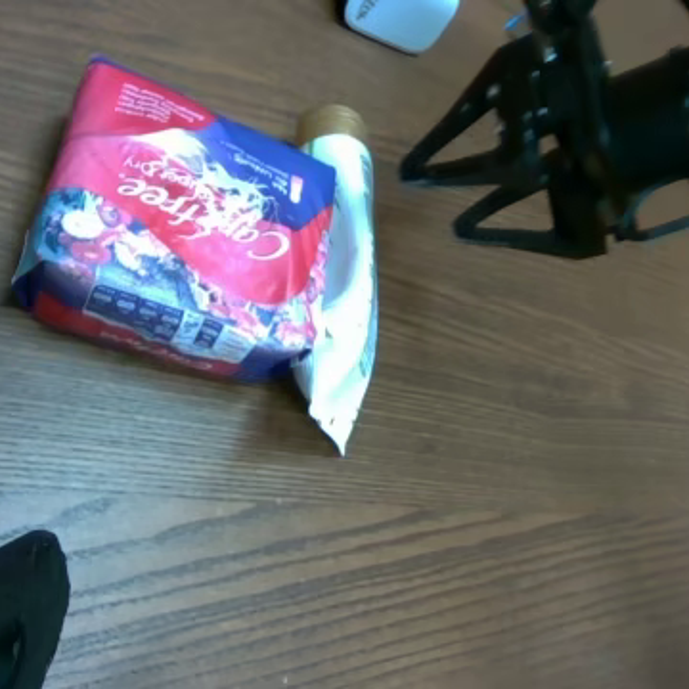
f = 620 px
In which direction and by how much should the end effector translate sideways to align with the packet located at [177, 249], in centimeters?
9.1cm to the left.
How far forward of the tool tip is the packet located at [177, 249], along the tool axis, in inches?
7.8in.
